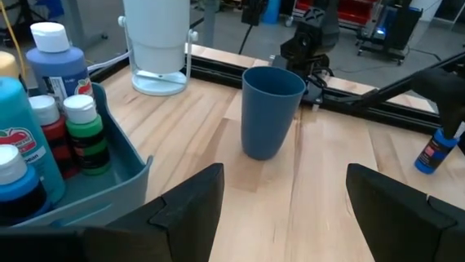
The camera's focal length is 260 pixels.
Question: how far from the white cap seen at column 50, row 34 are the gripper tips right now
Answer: Right now, the white cap seen at column 50, row 34 is 29.2 centimetres from the gripper tips.

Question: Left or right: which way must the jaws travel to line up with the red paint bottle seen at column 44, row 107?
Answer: In the photo, the red paint bottle seen at column 44, row 107 is found to the left of the gripper.

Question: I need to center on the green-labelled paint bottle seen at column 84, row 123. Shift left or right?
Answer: Measured against the claw, the green-labelled paint bottle seen at column 84, row 123 lies left.

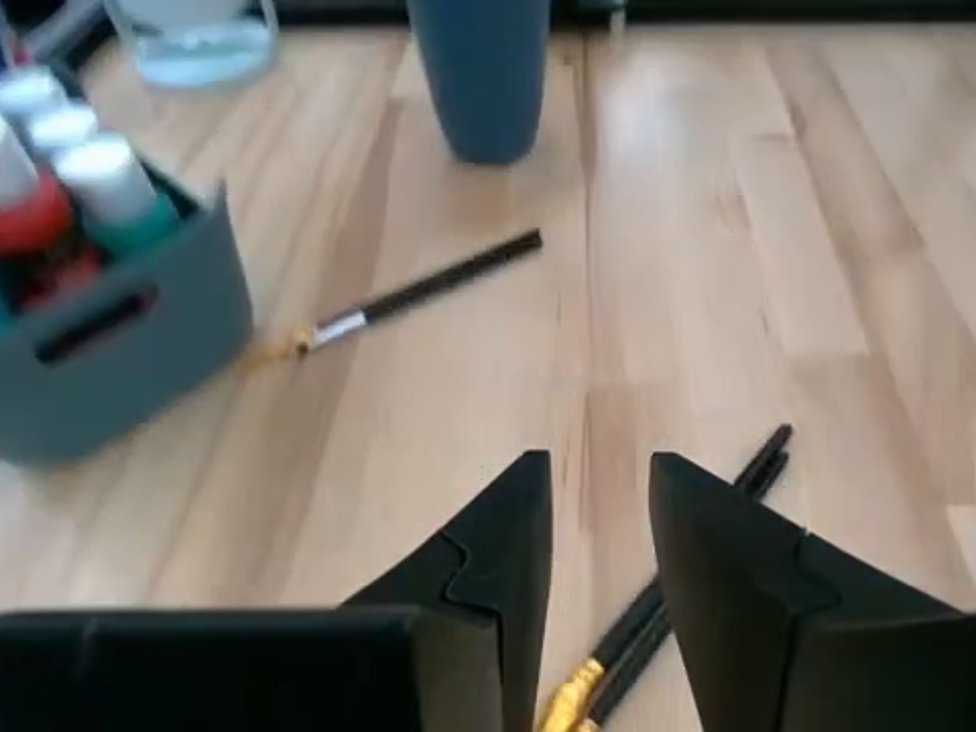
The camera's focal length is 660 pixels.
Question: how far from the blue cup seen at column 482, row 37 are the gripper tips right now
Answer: Right now, the blue cup seen at column 482, row 37 is 30.4 centimetres from the gripper tips.

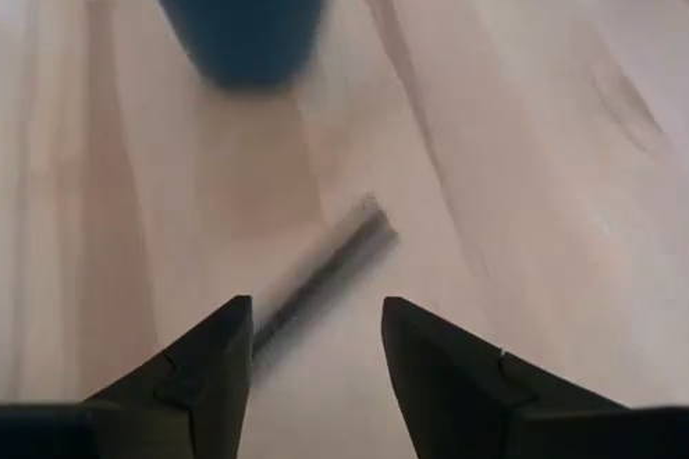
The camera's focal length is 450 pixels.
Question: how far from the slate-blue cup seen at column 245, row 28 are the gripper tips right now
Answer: Right now, the slate-blue cup seen at column 245, row 28 is 11.3 centimetres from the gripper tips.

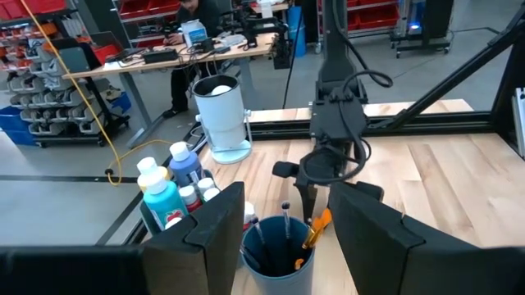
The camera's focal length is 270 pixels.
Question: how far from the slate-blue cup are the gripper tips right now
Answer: Right now, the slate-blue cup is 20.8 centimetres from the gripper tips.

